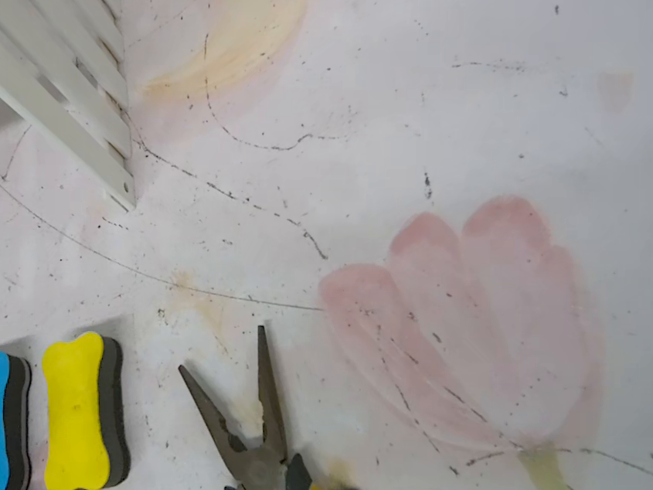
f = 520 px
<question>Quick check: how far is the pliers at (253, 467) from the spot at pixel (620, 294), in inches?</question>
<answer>Around 6.4 inches.</answer>
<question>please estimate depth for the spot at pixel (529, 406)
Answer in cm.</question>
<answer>23.7 centimetres or so.</answer>
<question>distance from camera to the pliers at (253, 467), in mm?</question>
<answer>About 229 millimetres.</answer>
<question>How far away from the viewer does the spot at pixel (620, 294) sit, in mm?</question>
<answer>Close to 246 millimetres.</answer>
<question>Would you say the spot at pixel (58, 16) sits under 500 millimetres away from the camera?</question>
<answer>yep</answer>
